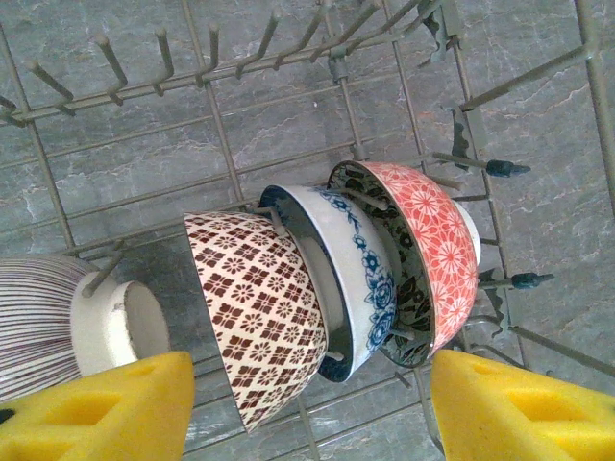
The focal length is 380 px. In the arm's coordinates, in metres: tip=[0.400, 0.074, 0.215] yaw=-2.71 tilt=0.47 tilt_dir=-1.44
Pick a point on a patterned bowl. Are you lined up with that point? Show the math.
Patterned bowl: pixel (265, 316)
Going straight down, the gripper lands at: (289, 311)
Error right in the image: about -0.010 m
Error up in the image: about -0.001 m
Image right, in the arm's axes = (cos(yaw), sin(yaw)) = (cos(-2.71), sin(-2.71)) = (-0.908, -0.418)
Image up, in the arm's axes = (-sin(yaw), cos(yaw)) = (0.418, -0.908)
Move = error right * image right + error up * image up = -0.010 * (-0.908, -0.418) + (-0.001) * (0.418, -0.908) = (0.009, 0.005) m
New position = tip + move = (0.400, 0.074) + (0.009, 0.005) = (0.409, 0.079) m
Distance to move = sqrt(0.009^2 + 0.005^2) = 0.010 m
Lined up (within 0.02 m)? 0.010 < 0.02, so yes
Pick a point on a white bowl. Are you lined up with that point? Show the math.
White bowl: pixel (314, 213)
Going straight down, the gripper lands at: (289, 311)
Error right in the image: about 0.013 m
Error up in the image: about 0.042 m
Image right, in the arm's axes = (cos(yaw), sin(yaw)) = (cos(-2.71), sin(-2.71)) = (-0.908, -0.418)
Image up, in the arm's axes = (-sin(yaw), cos(yaw)) = (0.418, -0.908)
Move = error right * image right + error up * image up = 0.013 * (-0.908, -0.418) + 0.042 * (0.418, -0.908) = (0.006, -0.044) m
New position = tip + move = (0.400, 0.074) + (0.006, -0.044) = (0.406, 0.030) m
Distance to move = sqrt(0.006^2 + (-0.044)^2) = 0.044 m
Lined up (within 0.02 m)? 0.044 >= 0.02, so no
